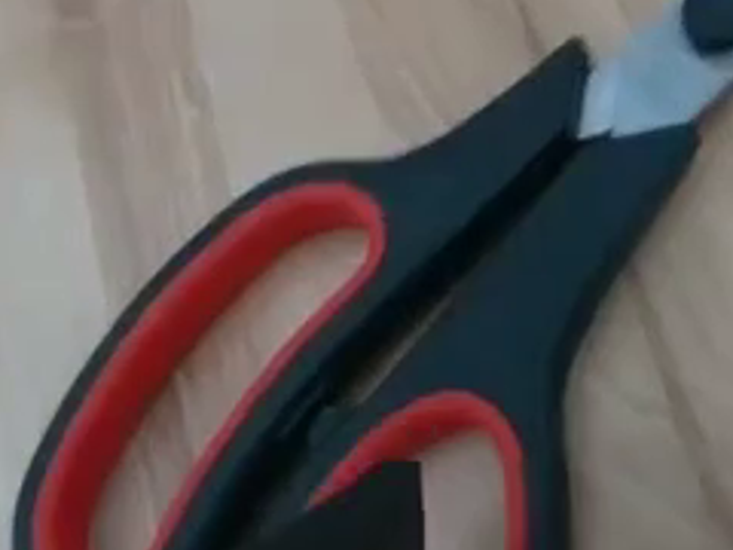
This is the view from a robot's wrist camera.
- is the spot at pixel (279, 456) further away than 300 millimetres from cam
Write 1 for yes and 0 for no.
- 0
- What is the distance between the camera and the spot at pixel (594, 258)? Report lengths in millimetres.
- ~122 millimetres.
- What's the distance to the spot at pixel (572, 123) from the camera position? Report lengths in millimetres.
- ~131 millimetres.
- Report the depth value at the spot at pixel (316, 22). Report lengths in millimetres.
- ~160 millimetres.
